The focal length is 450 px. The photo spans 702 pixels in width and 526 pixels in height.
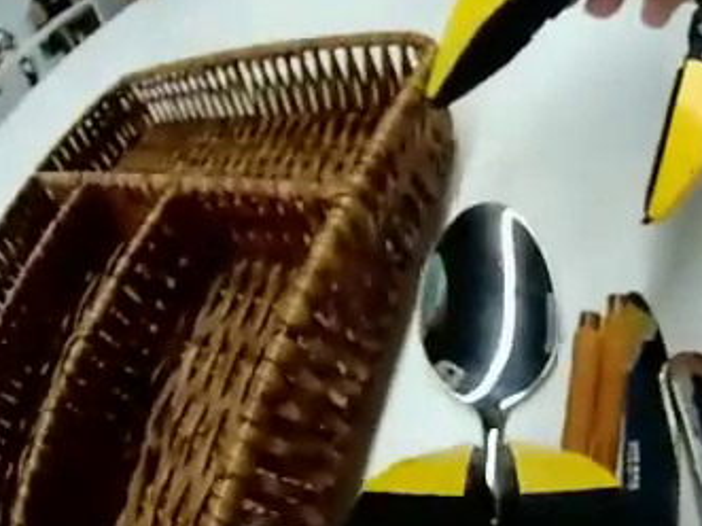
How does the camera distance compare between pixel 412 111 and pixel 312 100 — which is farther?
pixel 312 100

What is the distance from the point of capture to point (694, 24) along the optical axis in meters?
0.083

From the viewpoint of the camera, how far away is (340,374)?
0.121m

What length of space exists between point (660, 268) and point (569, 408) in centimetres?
6.5

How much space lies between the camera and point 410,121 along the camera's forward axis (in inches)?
5.80

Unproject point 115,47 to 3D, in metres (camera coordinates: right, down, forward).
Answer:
(-0.390, -0.317, 0.575)

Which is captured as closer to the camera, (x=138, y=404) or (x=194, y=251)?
(x=138, y=404)

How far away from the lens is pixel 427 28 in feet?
0.933

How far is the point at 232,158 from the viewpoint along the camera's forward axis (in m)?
0.236

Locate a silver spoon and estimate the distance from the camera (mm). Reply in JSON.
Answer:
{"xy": [488, 306], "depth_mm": 129}

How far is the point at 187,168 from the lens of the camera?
24.6cm

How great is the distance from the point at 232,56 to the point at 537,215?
0.602 ft

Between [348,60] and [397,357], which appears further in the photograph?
[348,60]

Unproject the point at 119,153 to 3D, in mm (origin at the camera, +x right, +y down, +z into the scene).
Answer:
(-172, -74, 288)

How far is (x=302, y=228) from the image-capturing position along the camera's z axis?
152 millimetres

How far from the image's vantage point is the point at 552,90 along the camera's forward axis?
0.675ft

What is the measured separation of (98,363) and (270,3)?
42.9cm

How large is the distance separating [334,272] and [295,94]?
5.92 inches
